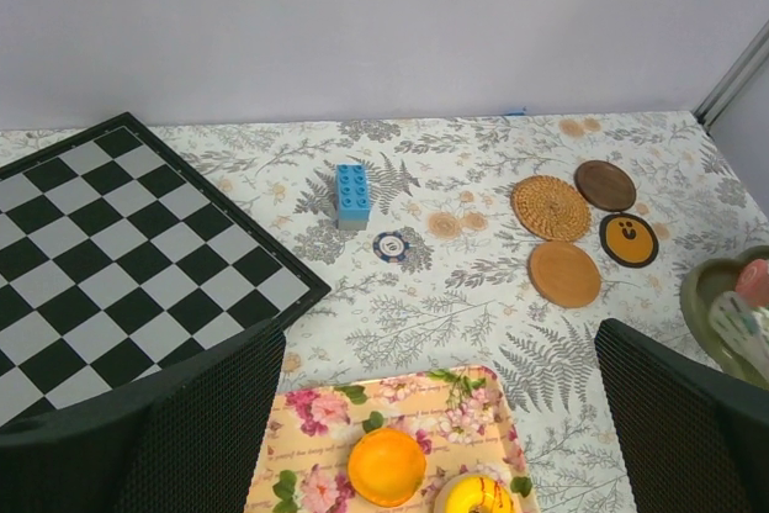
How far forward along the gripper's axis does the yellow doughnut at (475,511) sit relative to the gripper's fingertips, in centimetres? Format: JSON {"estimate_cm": 3.9}
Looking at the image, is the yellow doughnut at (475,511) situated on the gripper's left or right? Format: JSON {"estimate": "right"}
